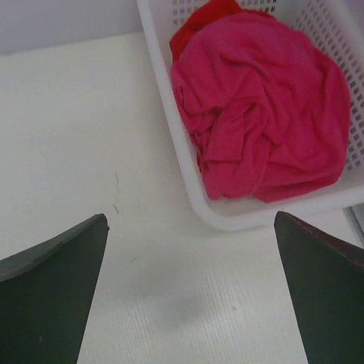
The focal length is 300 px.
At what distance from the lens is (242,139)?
0.35m

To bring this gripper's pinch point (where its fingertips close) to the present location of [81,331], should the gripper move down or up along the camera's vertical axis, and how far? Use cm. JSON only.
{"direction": "down", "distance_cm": 4.0}

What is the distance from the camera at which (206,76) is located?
328mm

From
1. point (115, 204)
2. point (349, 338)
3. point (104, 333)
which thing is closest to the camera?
point (349, 338)

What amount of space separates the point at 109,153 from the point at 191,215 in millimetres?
140

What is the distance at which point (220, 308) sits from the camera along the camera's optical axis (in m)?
0.34

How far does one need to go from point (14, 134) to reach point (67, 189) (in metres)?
0.11

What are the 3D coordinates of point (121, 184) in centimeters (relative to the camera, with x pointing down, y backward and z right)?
(0.4, -39.2, -7.9)

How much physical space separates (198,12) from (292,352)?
0.44 m

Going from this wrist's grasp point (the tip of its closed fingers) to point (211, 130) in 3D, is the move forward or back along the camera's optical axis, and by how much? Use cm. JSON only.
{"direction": "forward", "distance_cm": 19.9}

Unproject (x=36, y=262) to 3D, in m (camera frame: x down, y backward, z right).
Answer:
(0.024, -0.088, -0.043)

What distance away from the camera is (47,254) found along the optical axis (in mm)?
95

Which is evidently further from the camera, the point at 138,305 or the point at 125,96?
the point at 125,96

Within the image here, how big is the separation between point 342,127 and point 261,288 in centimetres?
23.2

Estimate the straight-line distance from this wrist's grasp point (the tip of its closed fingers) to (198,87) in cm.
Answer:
21.9

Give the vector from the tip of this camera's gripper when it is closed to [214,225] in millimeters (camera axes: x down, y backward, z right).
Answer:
(21, -127, 26)

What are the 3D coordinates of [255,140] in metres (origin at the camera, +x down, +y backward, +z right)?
(-0.050, -0.354, 0.089)

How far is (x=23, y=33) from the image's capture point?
439 millimetres

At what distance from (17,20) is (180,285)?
42.1 centimetres

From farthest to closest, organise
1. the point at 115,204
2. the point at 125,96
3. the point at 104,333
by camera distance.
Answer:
the point at 125,96
the point at 115,204
the point at 104,333

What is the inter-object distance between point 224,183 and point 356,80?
0.720 ft

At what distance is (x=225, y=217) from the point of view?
0.28 metres

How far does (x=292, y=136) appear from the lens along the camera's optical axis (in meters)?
0.36

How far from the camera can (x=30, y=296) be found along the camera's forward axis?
82 mm

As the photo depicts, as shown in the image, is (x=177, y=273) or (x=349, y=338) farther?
(x=177, y=273)

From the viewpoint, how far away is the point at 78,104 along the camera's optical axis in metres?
0.43

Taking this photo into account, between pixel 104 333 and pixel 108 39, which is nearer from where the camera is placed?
pixel 104 333
